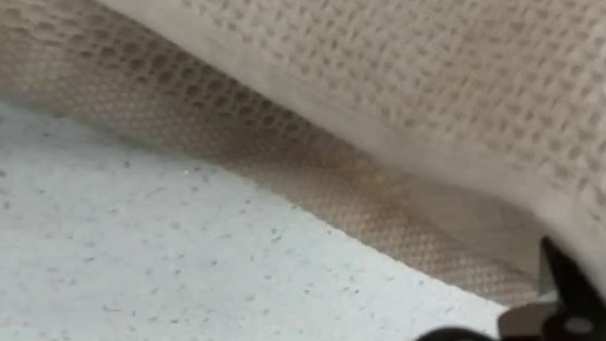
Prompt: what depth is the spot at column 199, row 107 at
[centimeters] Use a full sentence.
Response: The distance from the camera to the spot at column 199, row 107 is 21.8 cm.

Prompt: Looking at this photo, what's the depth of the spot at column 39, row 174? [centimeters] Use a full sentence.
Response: Looking through the camera, the spot at column 39, row 174 is about 24.8 cm away.

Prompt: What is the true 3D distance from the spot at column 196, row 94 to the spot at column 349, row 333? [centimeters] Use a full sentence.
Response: In the real scene, the spot at column 196, row 94 and the spot at column 349, row 333 are separated by 15.8 cm, point to point.

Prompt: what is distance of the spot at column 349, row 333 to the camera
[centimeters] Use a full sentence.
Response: The spot at column 349, row 333 lies at roughly 33.8 cm from the camera.

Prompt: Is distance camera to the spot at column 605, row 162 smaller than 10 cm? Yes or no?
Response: No.

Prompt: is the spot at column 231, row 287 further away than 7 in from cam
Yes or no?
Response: Yes.

